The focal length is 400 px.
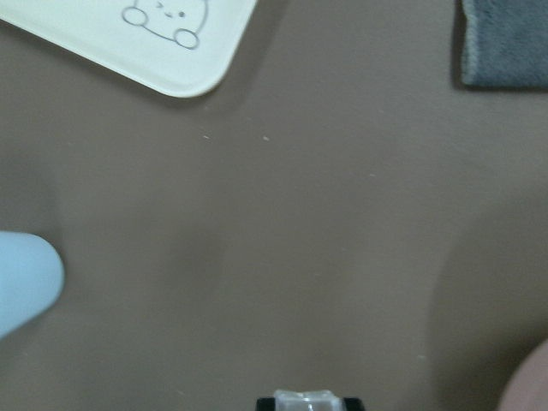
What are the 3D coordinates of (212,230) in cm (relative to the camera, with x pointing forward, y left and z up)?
(27.3, 4.3, -1.8)

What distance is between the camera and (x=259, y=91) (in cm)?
26.9

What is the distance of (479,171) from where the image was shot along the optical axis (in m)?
0.253

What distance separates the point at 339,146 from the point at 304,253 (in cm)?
7.5

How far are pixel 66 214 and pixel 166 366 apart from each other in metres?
0.130

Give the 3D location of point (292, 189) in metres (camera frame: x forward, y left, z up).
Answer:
(0.267, -0.012, 0.010)

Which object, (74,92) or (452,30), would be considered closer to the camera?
(452,30)

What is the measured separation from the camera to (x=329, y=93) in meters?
0.264

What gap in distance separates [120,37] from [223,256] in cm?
17.1

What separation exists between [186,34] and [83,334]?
22.5 centimetres

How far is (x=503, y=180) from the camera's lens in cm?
25.1

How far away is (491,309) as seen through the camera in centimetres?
25.2

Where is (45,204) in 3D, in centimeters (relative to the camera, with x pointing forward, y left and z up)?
(28.8, 16.7, 0.0)

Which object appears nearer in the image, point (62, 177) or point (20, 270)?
point (20, 270)

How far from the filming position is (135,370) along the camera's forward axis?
0.280 metres

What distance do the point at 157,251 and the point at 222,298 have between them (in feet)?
0.184

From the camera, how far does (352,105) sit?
26.2 centimetres

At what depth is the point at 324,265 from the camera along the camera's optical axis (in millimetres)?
265

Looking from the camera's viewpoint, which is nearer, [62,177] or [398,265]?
[398,265]

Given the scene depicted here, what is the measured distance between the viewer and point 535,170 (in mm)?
249

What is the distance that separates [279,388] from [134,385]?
0.104m
